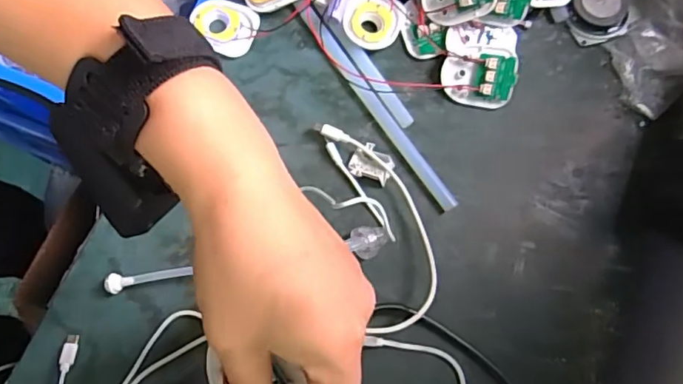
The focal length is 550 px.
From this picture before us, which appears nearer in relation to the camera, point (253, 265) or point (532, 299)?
point (253, 265)

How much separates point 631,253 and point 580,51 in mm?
175

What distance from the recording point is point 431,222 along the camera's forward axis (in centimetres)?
44.3

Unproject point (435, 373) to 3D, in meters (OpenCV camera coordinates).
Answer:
(0.068, 0.134, 0.416)

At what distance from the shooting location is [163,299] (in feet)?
1.335

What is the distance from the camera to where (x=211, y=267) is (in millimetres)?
208

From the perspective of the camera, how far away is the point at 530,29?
1.628 feet

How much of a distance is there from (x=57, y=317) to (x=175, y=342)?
0.092 m

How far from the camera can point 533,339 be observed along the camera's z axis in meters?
0.430

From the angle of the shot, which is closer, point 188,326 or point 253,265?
point 253,265

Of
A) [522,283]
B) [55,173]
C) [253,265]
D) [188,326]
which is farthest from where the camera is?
[55,173]

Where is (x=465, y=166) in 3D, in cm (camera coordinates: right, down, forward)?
(9.9, -2.1, 46.0)

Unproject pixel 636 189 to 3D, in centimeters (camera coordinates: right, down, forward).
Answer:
(22.9, -0.2, 45.8)

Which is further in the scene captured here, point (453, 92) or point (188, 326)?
point (453, 92)

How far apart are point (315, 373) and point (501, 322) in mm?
262

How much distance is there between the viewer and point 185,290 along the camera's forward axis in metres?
0.412

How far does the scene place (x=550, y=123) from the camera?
0.475 m

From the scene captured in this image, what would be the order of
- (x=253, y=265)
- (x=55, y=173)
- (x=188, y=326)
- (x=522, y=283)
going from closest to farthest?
(x=253, y=265) → (x=188, y=326) → (x=522, y=283) → (x=55, y=173)

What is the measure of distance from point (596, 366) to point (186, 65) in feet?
1.228

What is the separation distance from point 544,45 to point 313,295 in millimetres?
388

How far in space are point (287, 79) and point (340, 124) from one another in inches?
2.42

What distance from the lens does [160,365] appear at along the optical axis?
0.390 m

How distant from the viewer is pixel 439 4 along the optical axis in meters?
0.469
